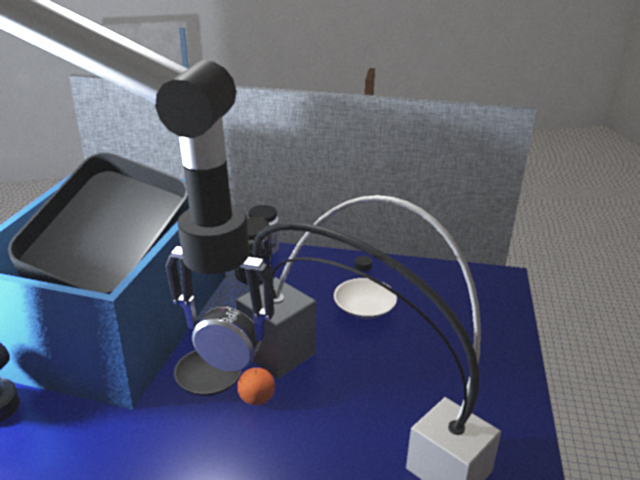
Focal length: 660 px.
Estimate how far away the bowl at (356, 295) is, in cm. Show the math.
True size ≈ 11.4 cm
Edge pixels: (338, 286), (388, 311)
Size in pixels = √((388 − 338)² + (311 − 286)²) = 56 px
Distance from the camera = focal length × true size / size in pixels = 660 × 11.4 / 56 = 134.4 cm
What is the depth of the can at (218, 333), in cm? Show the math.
True size ≈ 8.1 cm
Edge pixels: (200, 321), (253, 357)
Size in pixels = √((253 − 200)² + (357 − 321)²) = 64 px
Distance from the camera = focal length × true size / size in pixels = 660 × 8.1 / 64 = 83.5 cm
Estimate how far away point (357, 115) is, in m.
1.683
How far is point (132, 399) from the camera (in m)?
1.070
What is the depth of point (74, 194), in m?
1.227
